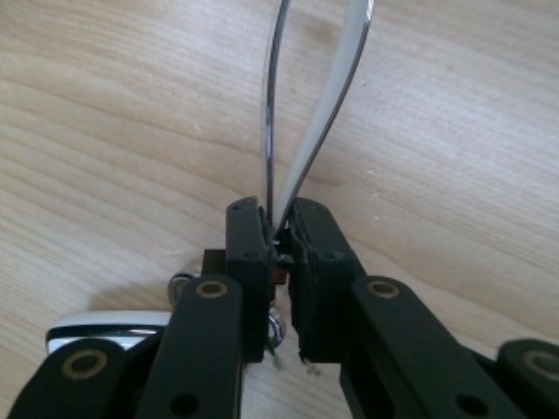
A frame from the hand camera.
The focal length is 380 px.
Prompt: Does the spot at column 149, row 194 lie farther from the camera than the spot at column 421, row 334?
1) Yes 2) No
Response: 1

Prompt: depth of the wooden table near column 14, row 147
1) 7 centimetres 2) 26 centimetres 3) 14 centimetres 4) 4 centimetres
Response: 3

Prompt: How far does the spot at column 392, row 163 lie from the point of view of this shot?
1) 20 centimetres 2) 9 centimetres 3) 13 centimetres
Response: 3

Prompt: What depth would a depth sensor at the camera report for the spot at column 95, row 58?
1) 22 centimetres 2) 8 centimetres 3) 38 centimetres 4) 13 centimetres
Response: 4

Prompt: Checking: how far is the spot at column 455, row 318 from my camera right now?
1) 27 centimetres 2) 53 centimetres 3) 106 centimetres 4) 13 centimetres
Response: 4

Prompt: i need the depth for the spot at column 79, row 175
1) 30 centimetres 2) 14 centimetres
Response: 2

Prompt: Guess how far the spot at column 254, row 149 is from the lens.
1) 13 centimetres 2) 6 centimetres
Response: 1

